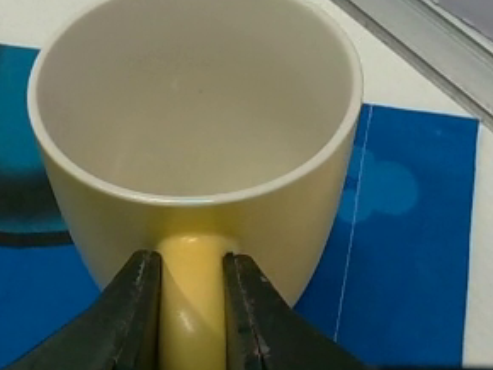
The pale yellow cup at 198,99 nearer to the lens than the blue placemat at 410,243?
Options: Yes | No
Yes
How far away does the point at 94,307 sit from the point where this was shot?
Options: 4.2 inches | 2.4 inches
4.2 inches
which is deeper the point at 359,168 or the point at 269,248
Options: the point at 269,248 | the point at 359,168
the point at 359,168
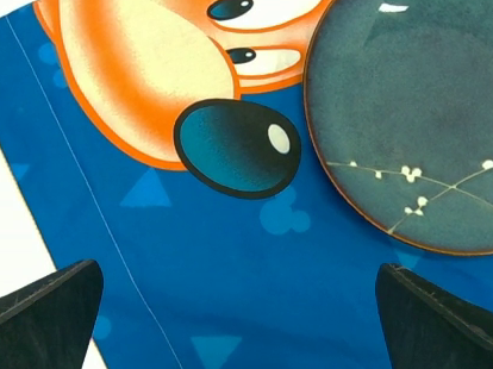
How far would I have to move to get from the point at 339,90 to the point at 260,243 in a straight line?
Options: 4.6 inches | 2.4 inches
4.6 inches
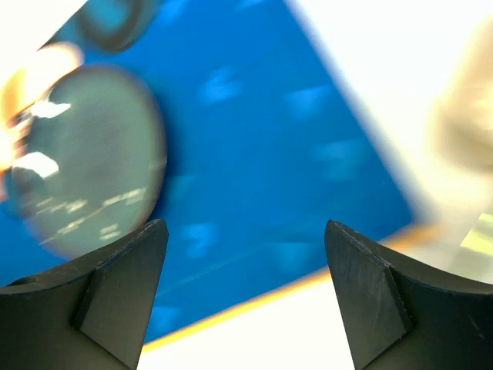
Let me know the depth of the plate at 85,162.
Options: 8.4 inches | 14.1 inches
14.1 inches
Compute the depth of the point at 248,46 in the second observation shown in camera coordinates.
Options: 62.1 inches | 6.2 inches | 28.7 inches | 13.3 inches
13.3 inches
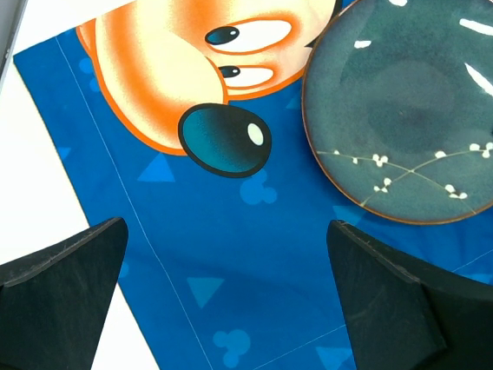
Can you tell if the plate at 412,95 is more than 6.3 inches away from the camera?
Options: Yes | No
Yes
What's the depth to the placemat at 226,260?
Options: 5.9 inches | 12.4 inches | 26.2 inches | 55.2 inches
12.4 inches
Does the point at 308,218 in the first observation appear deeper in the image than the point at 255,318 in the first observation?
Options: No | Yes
Yes
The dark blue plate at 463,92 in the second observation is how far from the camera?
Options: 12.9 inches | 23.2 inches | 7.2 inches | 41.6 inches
12.9 inches
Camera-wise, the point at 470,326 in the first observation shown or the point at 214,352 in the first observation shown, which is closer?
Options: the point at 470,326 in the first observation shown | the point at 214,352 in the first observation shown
the point at 214,352 in the first observation shown
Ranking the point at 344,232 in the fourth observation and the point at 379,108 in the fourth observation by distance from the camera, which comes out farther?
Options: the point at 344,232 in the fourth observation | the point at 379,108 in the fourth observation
the point at 379,108 in the fourth observation
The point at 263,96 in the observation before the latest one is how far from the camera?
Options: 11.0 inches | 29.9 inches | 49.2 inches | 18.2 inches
11.0 inches
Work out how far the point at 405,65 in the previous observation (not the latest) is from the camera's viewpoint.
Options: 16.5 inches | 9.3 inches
9.3 inches
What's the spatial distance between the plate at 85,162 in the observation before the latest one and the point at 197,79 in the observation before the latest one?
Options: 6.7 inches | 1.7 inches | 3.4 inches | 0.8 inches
6.7 inches
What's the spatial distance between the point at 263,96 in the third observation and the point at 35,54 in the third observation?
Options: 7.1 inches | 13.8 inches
13.8 inches
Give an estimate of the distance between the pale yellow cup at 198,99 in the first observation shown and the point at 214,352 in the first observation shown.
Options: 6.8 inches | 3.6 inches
3.6 inches
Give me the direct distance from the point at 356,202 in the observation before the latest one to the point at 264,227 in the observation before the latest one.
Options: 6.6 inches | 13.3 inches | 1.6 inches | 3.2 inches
3.2 inches
